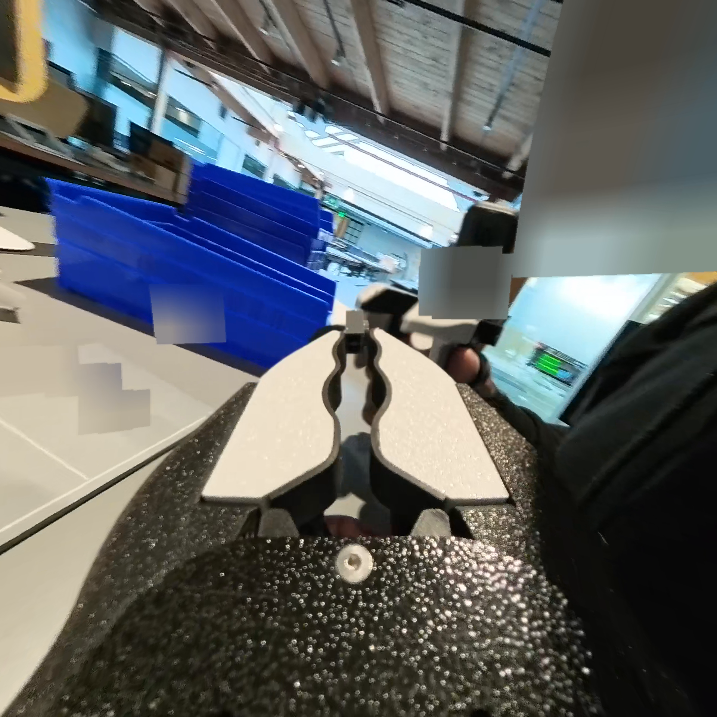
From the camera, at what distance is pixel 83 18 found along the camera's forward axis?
4.792 metres

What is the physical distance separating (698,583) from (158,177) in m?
2.878

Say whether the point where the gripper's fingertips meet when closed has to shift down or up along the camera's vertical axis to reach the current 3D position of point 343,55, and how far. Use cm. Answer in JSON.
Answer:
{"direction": "up", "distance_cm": 457.8}

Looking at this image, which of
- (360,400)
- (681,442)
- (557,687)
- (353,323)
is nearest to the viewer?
(557,687)

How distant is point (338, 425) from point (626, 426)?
21.7 cm

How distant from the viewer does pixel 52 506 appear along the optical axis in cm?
13.9

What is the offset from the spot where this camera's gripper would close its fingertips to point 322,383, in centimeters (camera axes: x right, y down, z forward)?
(-1.0, 1.9, -4.9)

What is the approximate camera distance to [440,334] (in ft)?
0.512

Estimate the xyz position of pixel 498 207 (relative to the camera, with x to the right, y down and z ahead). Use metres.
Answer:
(0.105, -0.113, 0.225)

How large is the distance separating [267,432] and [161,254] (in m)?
0.303

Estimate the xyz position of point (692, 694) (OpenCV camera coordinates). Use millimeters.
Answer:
(137, 138, 124)

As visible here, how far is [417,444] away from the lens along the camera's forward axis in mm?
74

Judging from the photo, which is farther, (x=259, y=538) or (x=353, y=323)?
(x=353, y=323)

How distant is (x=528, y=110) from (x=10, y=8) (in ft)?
17.265

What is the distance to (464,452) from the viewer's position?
0.072m

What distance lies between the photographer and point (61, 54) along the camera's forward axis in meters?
4.647

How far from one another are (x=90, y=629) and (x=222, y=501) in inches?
0.92

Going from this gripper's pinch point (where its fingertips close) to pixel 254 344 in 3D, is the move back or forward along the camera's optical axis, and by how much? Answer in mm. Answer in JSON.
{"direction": "forward", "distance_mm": 198}

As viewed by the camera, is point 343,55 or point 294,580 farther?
point 343,55

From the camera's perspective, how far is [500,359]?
4507 millimetres

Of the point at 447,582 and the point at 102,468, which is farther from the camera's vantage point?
the point at 102,468

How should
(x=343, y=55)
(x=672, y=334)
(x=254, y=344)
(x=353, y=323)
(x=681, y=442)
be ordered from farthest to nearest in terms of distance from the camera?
1. (x=343, y=55)
2. (x=254, y=344)
3. (x=672, y=334)
4. (x=681, y=442)
5. (x=353, y=323)

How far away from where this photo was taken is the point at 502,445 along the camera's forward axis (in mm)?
75

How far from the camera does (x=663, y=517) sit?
15.2 cm

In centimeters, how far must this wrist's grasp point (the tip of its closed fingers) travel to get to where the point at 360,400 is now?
25.4

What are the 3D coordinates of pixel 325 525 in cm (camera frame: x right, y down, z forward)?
(-2.2, 10.8, 19.4)

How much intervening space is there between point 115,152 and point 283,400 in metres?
3.213
